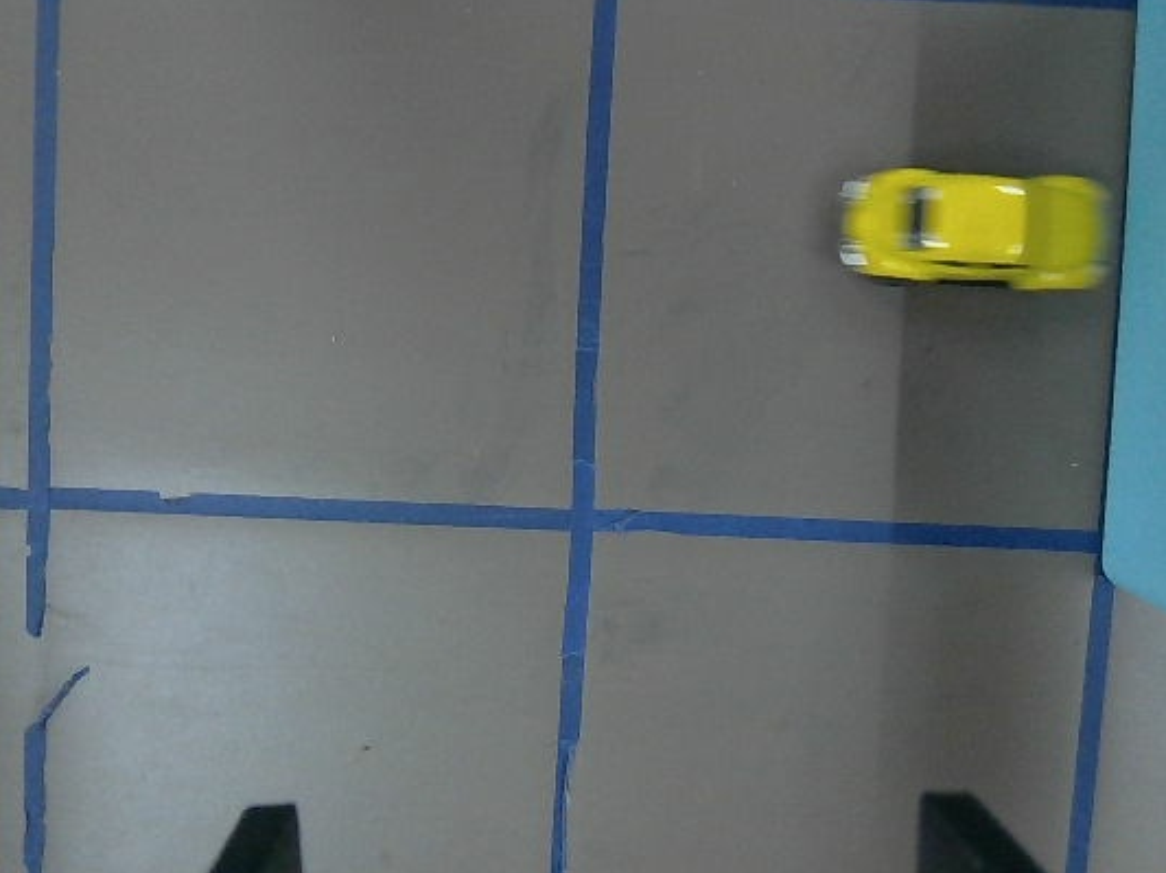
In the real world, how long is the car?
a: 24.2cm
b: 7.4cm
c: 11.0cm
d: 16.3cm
c: 11.0cm
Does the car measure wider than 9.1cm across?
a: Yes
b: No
b: No
